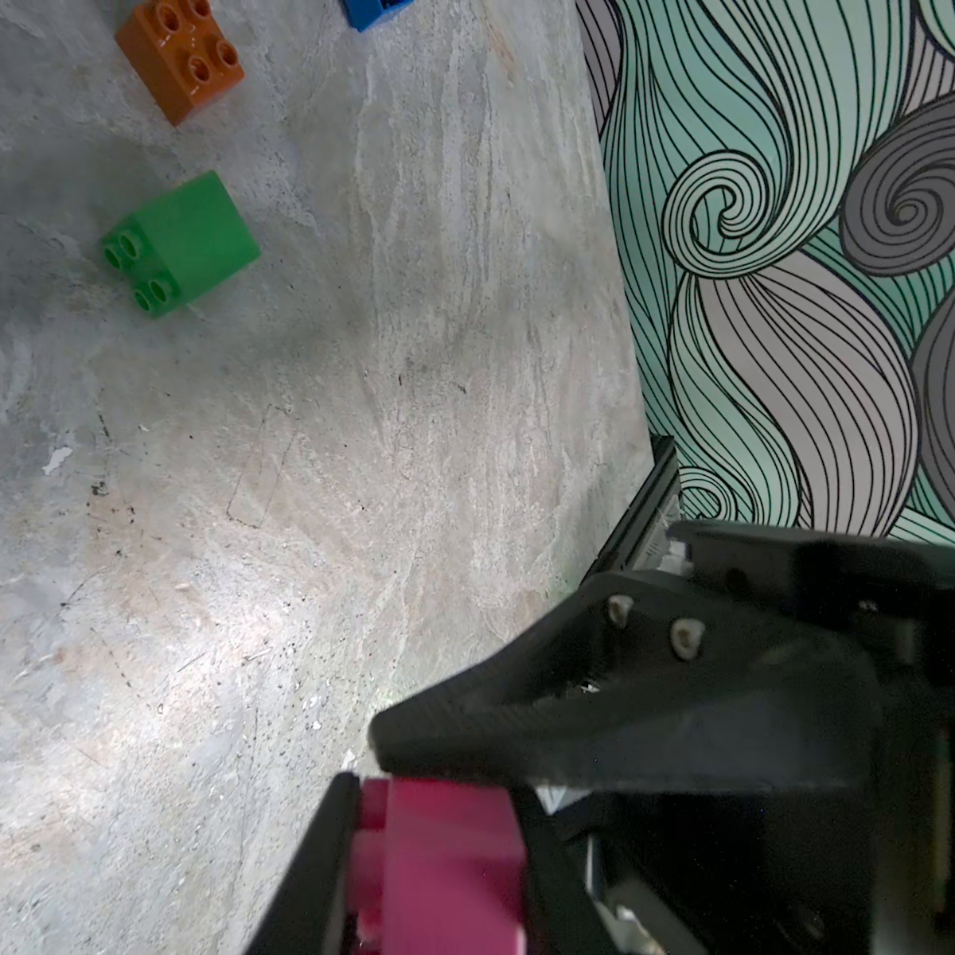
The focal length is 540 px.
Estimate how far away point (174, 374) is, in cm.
22.6
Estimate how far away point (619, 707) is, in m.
0.093
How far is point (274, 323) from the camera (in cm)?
26.1
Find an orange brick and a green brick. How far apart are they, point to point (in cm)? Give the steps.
Orange brick: at (183, 57), depth ≈ 21.0 cm
Green brick: at (177, 247), depth ≈ 19.7 cm
Difference across the image ≈ 7.5 cm
Depth difference = 21.0 − 19.7 = 1.3 cm
Total distance = √(difference across the image² + depth difference²) = √(7.5² + 1.3²) = 7.6 cm
